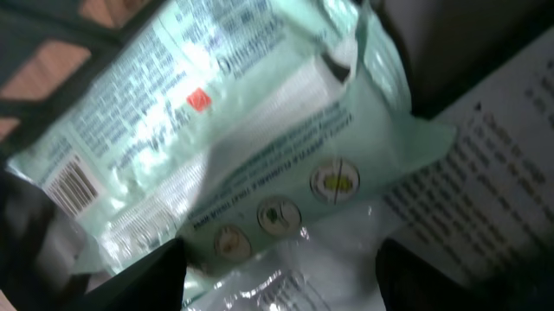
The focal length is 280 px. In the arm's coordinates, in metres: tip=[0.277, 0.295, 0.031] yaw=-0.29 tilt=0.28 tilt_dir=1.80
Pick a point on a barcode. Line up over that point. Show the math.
Barcode: at (72, 189)
Going straight down, the gripper lands at: (276, 255)
Error right in the picture ≈ -0.065 m
Error up in the picture ≈ 0.022 m
Picture right, in the arm's axes = (cos(yaw), sin(yaw)) = (cos(-0.29), sin(-0.29)) = (0.958, -0.286)
Picture up, in the arm's axes = (-sin(yaw), cos(yaw)) = (0.286, 0.958)
Move = error right × picture right + error up × picture up = -0.065 × (0.958, -0.286) + 0.022 × (0.286, 0.958) = (-0.056, 0.040) m
Goal = tip + move = (0.277, 0.295) + (-0.056, 0.040) = (0.221, 0.335) m
Distance to move = √((-0.056)² + 0.040²) = 0.069 m
Lined up already (within 0.02 m)? 0.069 ≥ 0.02, so no
